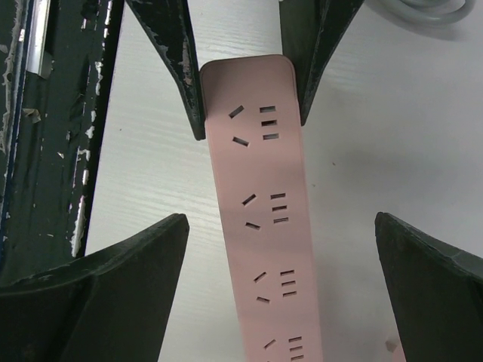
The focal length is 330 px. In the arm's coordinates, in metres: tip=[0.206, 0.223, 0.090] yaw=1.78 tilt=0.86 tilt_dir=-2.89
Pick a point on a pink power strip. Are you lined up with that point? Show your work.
Pink power strip: pixel (252, 124)
Going straight down, the gripper lands at: (280, 216)
Offset right in the picture: about -0.012 m
Offset up in the picture: about 0.043 m
Picture right, in the arm's axes = (cos(yaw), sin(yaw)) = (cos(1.78), sin(1.78)) = (-0.208, 0.978)
Picture up, in the arm's axes = (-sin(yaw), cos(yaw)) = (-0.978, -0.208)
Move = offset right * picture right + offset up * picture up = -0.012 * (-0.208, 0.978) + 0.043 * (-0.978, -0.208) = (-0.040, -0.021) m
Goal = tip + move = (0.206, 0.223) + (-0.040, -0.021) = (0.166, 0.202) m
Distance to move = sqrt((-0.040)^2 + (-0.021)^2) = 0.045 m
Lined up (within 0.02 m)? 0.045 >= 0.02, so no
